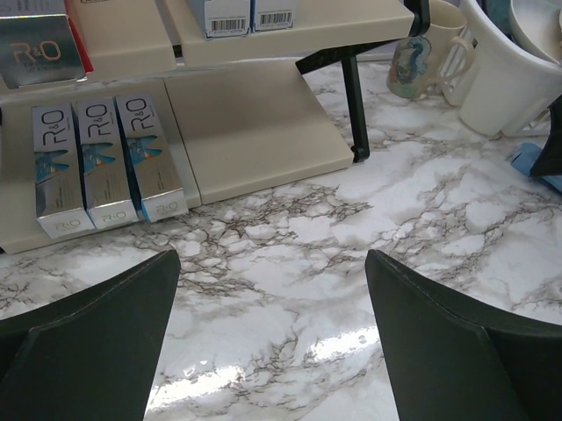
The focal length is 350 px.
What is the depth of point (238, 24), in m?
0.28
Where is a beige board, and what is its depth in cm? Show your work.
Location: (256, 129)
Edges: (184, 142), (322, 106)
Apparent size = √((322 − 184)² + (142 − 106)²) = 143 px
True size ≈ 22.7 cm
Depth = focal length × true size ÷ apparent size = 350 × 22.7 ÷ 143 = 55.6 cm
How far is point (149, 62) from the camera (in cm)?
27.3
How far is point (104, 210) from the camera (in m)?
0.38
